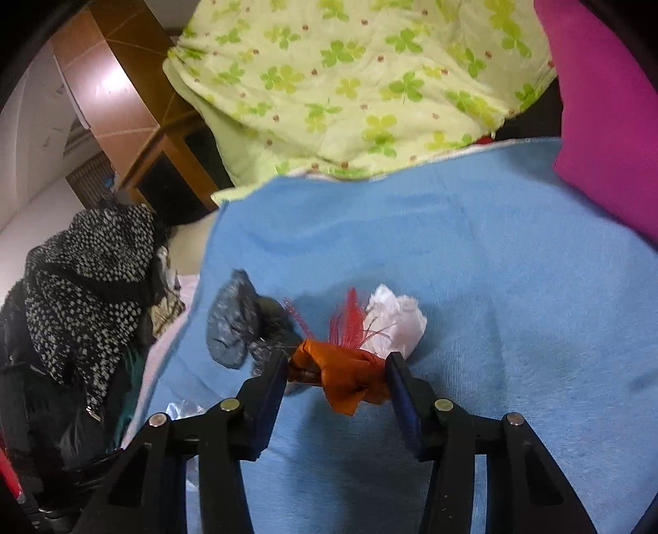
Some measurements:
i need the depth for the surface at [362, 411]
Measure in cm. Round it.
Approximately 18 cm
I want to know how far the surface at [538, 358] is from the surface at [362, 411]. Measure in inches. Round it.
Approximately 6 in
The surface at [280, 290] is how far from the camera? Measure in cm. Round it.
Approximately 35 cm
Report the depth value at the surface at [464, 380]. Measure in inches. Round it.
Approximately 6 in
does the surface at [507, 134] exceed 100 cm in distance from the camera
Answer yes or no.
No
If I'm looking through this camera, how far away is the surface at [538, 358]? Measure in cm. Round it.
Approximately 13 cm
